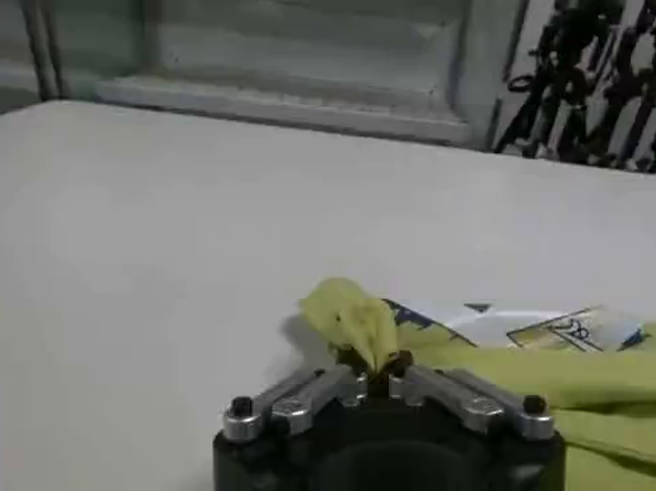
Q: Camera-wise, the surface at (132, 340) or the surface at (625, 382), which is closer?
(A) the surface at (132, 340)
(B) the surface at (625, 382)
A: B
Q: Camera-wise, the surface at (449, 255) or the surface at (655, 143), which is closer?
(A) the surface at (449, 255)
(B) the surface at (655, 143)
A: A
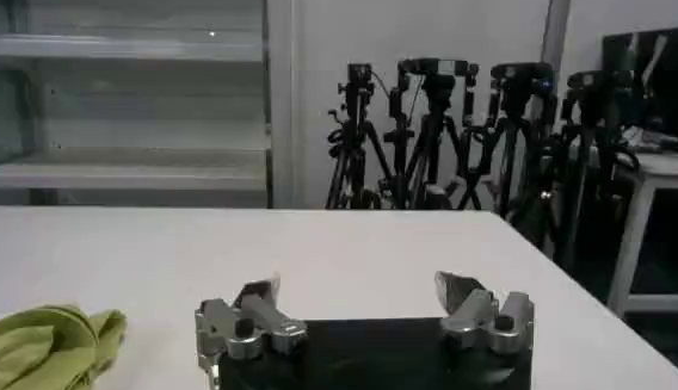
Q: Camera-wise, the surface at (541, 59) or the surface at (665, 379), which is closer?
(A) the surface at (541, 59)
(B) the surface at (665, 379)
A: B
Q: Camera-wise, the surface at (156, 168) or the surface at (108, 30), which is closer?
(A) the surface at (108, 30)
(B) the surface at (156, 168)
A: B
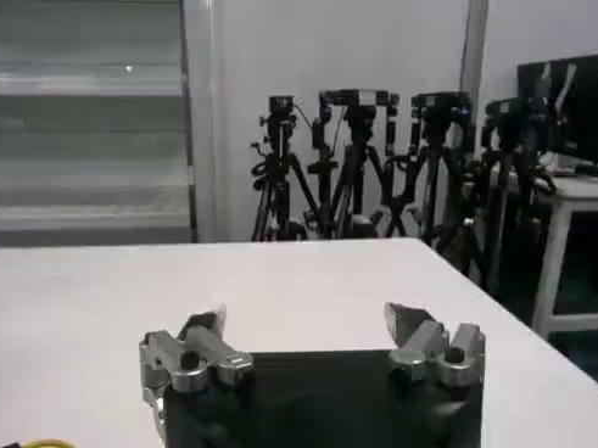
Q: Camera-wise, the surface at (149, 84) or the surface at (152, 156), which is closer?
(A) the surface at (149, 84)
(B) the surface at (152, 156)
A: A
Q: Camera-wise, the surface at (89, 339) or the surface at (50, 161), which is closer?
(A) the surface at (50, 161)
(B) the surface at (89, 339)
A: B
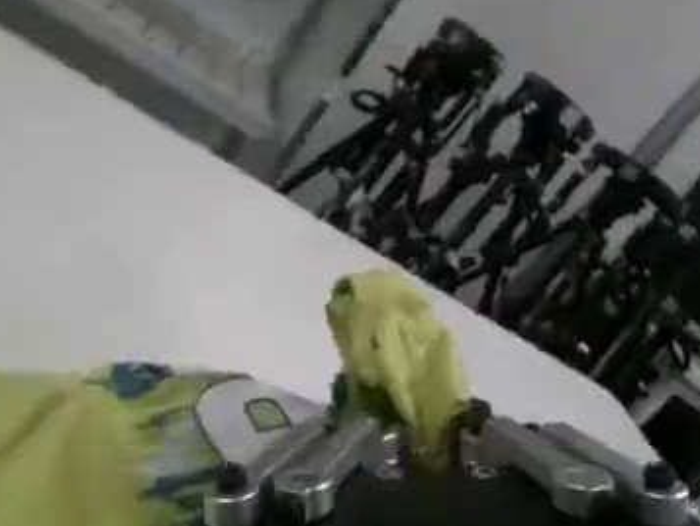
Q: Camera-wise, the surface at (151, 44) or the surface at (400, 99), which is closer?
(A) the surface at (151, 44)
(B) the surface at (400, 99)
A: A
